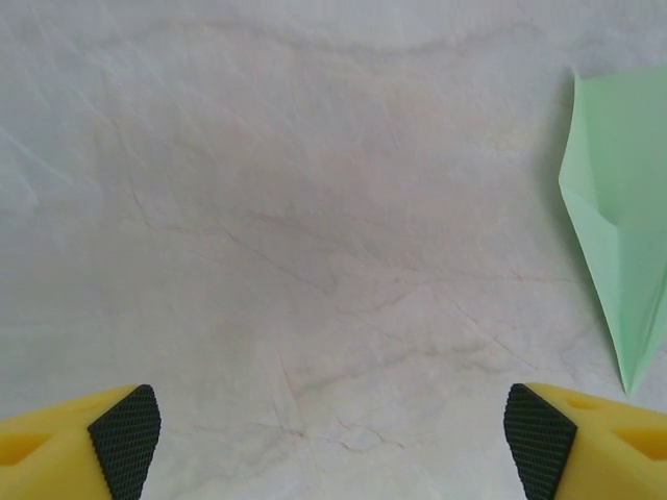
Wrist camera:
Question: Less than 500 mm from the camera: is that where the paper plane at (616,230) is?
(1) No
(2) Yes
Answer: (2) Yes

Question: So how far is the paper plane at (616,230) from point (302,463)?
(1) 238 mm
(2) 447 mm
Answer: (1) 238 mm

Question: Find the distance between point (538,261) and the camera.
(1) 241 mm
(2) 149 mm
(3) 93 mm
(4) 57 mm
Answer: (1) 241 mm

